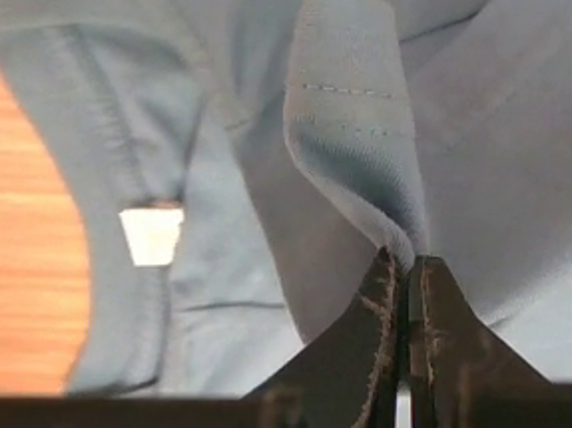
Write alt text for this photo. A gripper's dark fingers pinch a fold of a grey garment lying on an orange-brown wood-like surface.
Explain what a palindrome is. A palindrome is a word or phrase that reads the same backwards as forwards, such as "level".
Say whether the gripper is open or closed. The gripper looks closed, with its fingertips pinching a fold of grey fabric.
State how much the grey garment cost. Can't tell from the photo.
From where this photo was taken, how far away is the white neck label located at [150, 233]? I'd estimate 295 mm.
